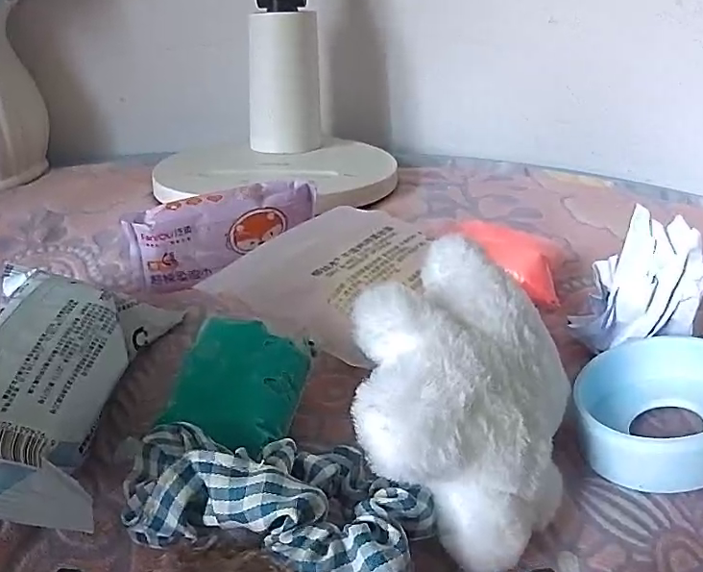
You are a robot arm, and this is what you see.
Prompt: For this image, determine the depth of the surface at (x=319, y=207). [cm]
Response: approx. 32.2 cm

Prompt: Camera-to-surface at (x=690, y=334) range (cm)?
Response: approx. 20.7 cm

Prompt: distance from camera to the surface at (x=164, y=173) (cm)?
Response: approx. 36.2 cm

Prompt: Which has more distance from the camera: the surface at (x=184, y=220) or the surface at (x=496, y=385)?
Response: the surface at (x=184, y=220)

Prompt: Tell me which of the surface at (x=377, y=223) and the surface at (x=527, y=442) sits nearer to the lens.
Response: the surface at (x=527, y=442)

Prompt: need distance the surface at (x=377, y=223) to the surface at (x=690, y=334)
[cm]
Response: approx. 13.2 cm

